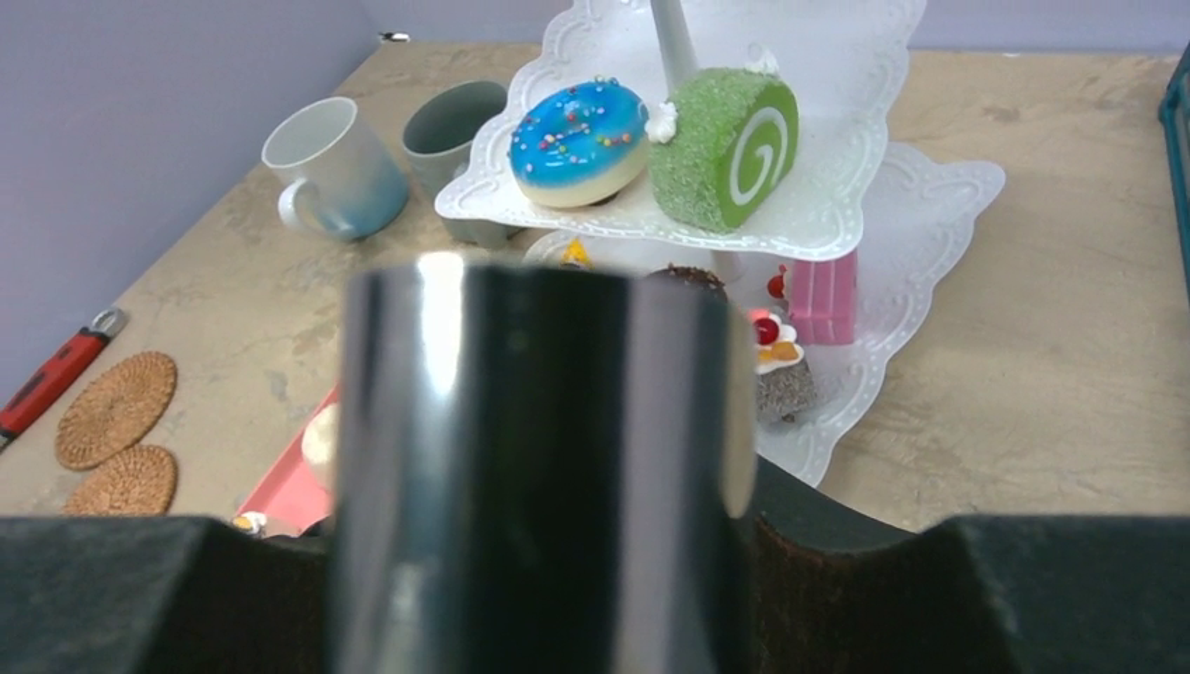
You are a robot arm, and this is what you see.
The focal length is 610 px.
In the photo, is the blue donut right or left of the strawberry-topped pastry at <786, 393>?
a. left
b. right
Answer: a.
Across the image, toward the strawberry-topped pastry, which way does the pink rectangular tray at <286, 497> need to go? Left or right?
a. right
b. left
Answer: a.
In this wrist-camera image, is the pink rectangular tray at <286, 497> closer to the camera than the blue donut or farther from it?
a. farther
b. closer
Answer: a.
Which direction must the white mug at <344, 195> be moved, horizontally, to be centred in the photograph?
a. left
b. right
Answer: b.
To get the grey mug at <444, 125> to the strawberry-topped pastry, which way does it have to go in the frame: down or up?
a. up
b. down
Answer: b.
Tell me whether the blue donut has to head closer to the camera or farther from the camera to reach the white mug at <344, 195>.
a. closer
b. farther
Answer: b.
